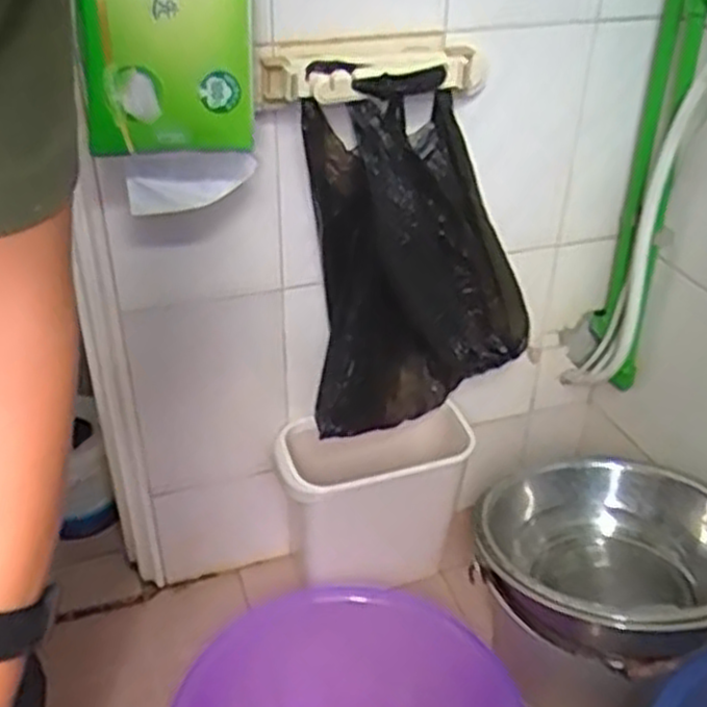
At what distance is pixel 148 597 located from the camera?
1244 mm

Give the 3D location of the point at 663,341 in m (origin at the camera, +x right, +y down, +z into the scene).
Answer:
(0.436, -0.018, 1.164)

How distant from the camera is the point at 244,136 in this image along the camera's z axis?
798 millimetres

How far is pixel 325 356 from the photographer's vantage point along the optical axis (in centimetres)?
106.8

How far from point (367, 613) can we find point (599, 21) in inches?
32.10

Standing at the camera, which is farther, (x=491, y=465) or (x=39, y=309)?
(x=491, y=465)

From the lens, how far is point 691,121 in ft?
3.213

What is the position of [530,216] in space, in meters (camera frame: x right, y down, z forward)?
(0.249, -0.193, 1.163)

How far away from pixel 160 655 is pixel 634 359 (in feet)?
2.626

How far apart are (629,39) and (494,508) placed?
23.54 inches

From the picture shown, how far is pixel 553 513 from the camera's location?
113.8 cm

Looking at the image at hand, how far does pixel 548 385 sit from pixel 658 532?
1.038 feet

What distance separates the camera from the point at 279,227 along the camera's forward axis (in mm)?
988

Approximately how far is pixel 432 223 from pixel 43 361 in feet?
2.284

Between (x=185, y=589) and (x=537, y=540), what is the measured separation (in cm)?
55.1

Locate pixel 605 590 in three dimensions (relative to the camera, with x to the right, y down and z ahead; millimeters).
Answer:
(322, 304, 1060)

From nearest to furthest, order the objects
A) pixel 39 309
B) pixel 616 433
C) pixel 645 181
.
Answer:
pixel 39 309 → pixel 645 181 → pixel 616 433

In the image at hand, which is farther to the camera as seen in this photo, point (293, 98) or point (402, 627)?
point (402, 627)

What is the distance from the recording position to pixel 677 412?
1186 mm

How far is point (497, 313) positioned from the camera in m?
1.072

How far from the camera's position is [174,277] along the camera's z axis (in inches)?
40.81

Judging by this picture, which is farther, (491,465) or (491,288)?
(491,465)

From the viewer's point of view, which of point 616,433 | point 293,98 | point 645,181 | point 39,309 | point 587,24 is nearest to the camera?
point 39,309
